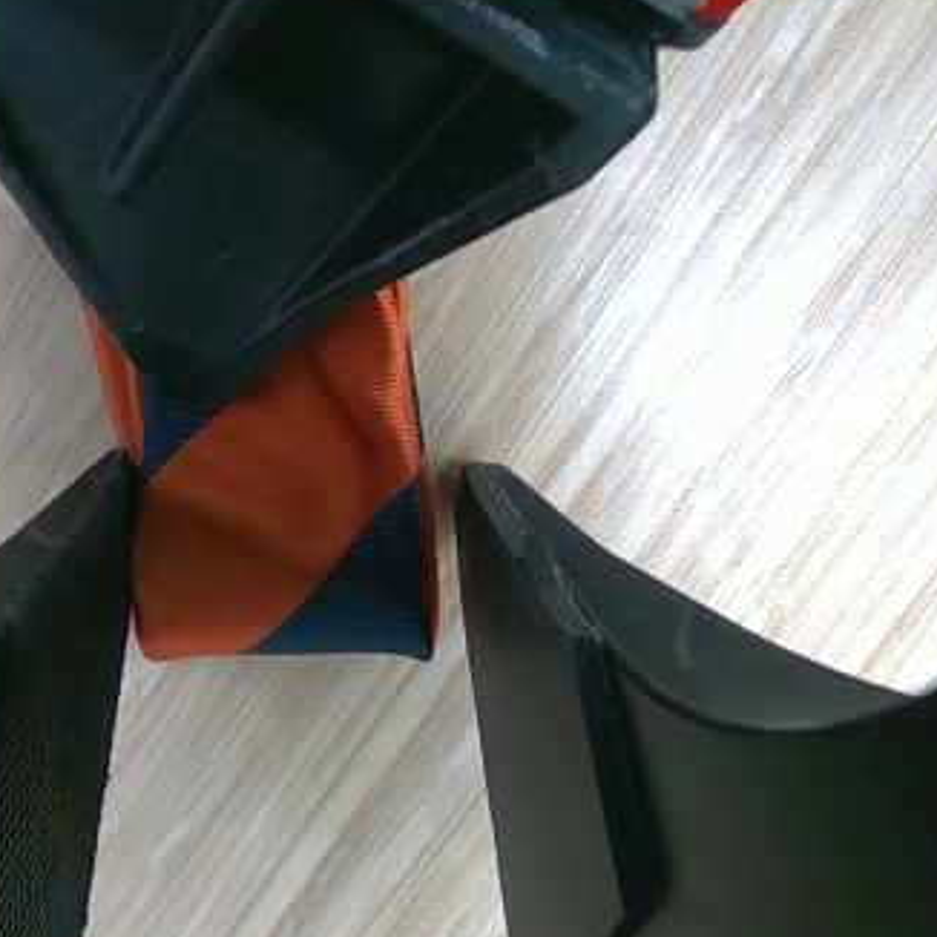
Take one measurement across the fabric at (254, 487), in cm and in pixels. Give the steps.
Real size: about 3.4 cm
Endpoints: (143, 499), (426, 469)
Size in pixels = sqrt((426 - 143)^2 + (499 - 469)^2) = 285 px
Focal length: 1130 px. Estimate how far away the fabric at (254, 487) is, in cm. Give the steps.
Distance = focal length * real size / size in pixels = 1130 * 3.4 / 285 = 13.5 cm
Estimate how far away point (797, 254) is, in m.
0.145
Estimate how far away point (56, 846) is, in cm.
9.6
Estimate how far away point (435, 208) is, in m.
0.089
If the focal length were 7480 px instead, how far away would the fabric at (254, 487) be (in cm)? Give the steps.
Distance = focal length * real size / size in pixels = 7480 * 3.4 / 285 = 89.2 cm
